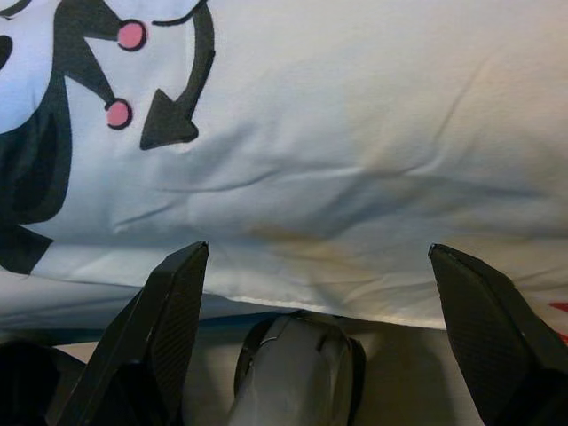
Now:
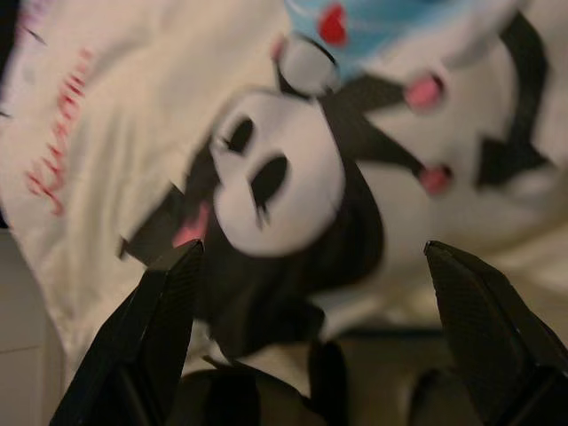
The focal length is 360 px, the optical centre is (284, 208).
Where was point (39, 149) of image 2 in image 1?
out of view
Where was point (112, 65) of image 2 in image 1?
out of view
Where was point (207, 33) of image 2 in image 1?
out of view
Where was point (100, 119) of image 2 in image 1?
out of view
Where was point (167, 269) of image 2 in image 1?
on the gripper
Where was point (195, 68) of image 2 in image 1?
out of view
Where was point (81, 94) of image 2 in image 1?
out of view
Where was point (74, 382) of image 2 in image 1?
on the gripper
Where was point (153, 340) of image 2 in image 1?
on the gripper
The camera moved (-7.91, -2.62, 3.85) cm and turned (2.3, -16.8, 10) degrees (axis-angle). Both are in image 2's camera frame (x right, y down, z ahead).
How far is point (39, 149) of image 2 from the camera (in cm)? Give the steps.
Same point in image 1: out of view, so can't triangulate
Estimated depth ≈ 30.1 cm
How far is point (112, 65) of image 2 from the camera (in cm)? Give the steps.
Same point in image 1: out of view, so can't triangulate
Estimated depth ≈ 27.0 cm
